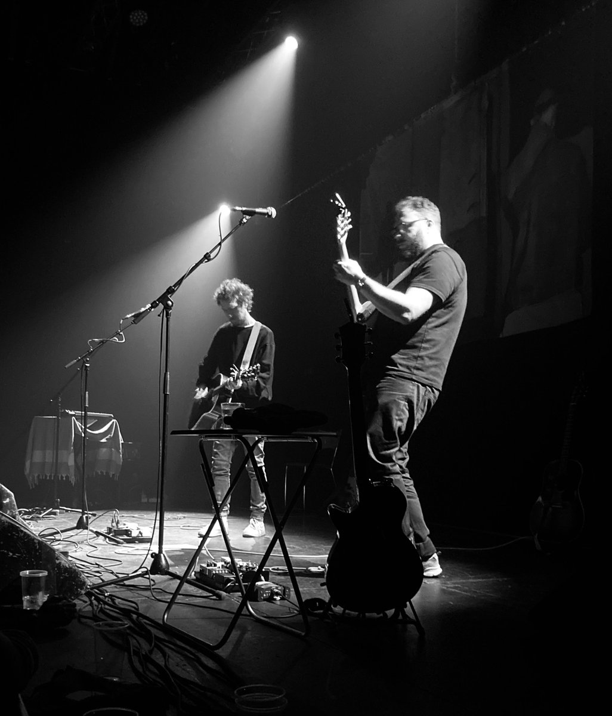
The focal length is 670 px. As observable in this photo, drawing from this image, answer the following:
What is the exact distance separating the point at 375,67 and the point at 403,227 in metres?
3.57

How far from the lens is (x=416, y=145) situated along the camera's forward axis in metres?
5.71

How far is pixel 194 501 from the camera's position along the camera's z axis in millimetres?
8469

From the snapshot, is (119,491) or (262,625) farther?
(119,491)

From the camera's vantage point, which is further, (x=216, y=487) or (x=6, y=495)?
(x=216, y=487)

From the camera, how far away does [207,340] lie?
8820 millimetres

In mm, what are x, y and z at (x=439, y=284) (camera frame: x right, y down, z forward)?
(641, -353, 3195)

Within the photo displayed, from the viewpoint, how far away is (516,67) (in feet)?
15.5

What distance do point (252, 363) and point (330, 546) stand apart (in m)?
1.44

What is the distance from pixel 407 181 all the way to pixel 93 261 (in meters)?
4.65

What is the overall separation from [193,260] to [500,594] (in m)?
7.04

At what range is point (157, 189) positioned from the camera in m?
8.88

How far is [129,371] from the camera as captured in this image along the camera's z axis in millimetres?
8656

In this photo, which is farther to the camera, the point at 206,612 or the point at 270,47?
the point at 270,47

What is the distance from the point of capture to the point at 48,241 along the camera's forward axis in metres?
8.48

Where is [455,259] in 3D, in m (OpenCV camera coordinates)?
(0.75, -0.49, 3.37)

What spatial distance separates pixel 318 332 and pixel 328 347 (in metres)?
0.30

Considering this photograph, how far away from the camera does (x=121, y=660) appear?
6.16ft

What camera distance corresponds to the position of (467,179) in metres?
5.04

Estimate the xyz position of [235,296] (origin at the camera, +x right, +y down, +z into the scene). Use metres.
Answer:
(-0.52, -0.46, 4.96)

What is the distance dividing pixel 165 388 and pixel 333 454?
3.69 metres

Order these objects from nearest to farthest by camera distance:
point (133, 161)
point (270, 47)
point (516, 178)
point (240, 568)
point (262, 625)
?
point (262, 625)
point (240, 568)
point (516, 178)
point (270, 47)
point (133, 161)

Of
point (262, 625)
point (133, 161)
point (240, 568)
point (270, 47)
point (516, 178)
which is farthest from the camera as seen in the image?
point (133, 161)
